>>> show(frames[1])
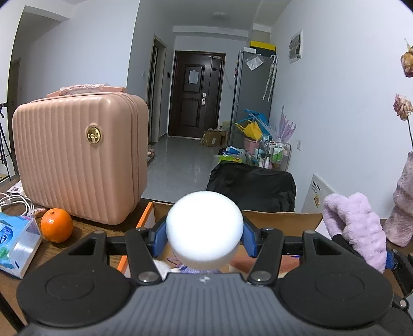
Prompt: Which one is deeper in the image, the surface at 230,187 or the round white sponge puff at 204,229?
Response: surface at 230,187

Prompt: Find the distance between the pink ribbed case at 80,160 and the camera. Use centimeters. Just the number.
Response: 26.5

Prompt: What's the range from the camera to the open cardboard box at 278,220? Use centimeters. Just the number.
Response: 31.6

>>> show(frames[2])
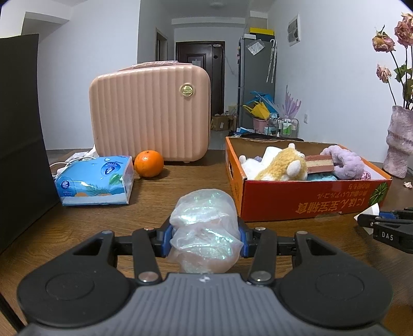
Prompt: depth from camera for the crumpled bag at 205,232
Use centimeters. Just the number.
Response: 10.9

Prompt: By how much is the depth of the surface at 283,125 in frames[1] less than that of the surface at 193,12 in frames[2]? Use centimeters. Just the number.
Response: 105.6

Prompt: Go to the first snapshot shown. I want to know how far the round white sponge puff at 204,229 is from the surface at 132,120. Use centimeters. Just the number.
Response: 24.2

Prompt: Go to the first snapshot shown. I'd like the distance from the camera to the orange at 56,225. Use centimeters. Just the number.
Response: 24.1

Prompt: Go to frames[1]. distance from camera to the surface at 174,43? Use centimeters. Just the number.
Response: 375.9

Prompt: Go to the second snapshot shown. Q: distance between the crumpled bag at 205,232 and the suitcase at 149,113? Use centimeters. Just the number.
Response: 36.9

